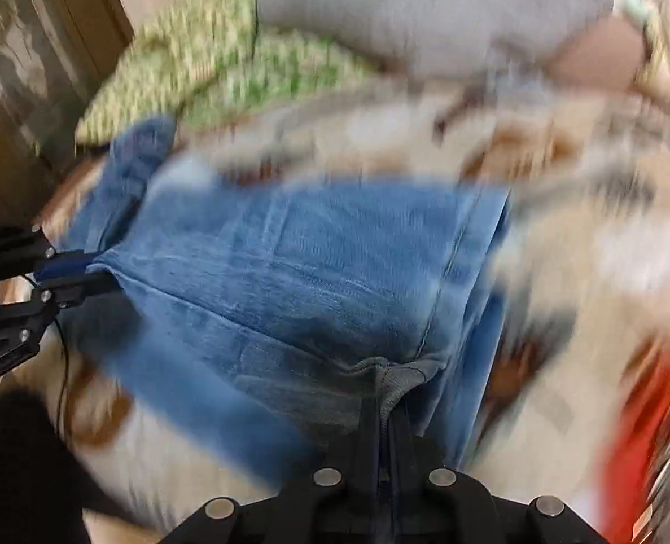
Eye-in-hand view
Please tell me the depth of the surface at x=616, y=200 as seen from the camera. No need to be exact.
24 cm
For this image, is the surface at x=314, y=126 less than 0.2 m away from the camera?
No
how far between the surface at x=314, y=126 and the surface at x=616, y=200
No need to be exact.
37 cm
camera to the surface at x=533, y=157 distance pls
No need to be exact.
30 cm
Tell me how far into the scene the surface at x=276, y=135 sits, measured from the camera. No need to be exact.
44 cm
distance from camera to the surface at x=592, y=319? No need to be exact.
19 cm
